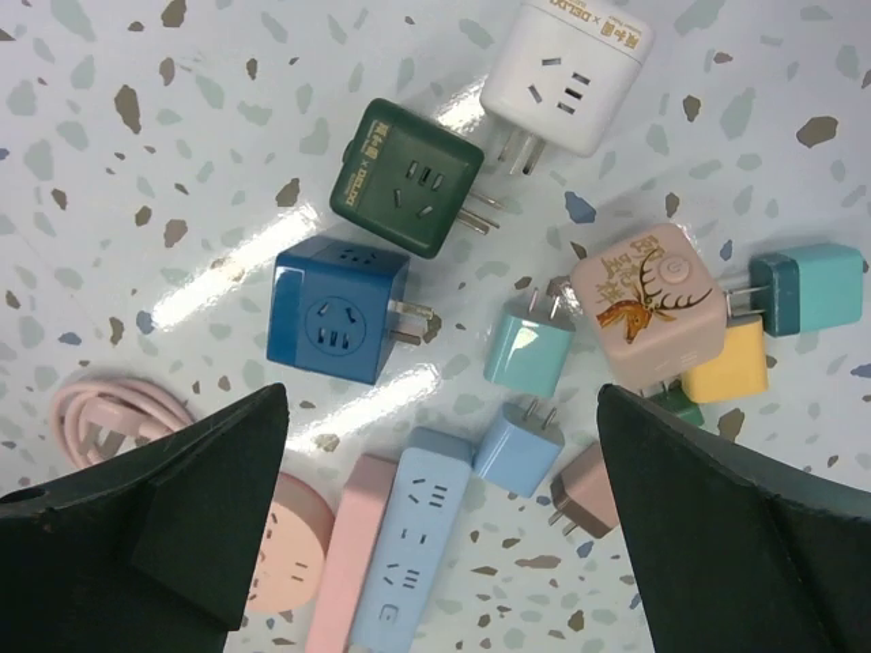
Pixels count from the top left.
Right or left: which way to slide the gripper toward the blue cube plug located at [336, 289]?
left

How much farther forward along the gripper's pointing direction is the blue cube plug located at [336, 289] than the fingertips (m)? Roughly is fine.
0.10

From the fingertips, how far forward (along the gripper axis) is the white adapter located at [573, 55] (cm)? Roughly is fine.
15

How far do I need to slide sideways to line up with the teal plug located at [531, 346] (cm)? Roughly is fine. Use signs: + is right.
+5

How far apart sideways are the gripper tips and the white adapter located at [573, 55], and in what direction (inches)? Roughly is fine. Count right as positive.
+2

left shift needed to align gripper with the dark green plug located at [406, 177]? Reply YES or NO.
YES.

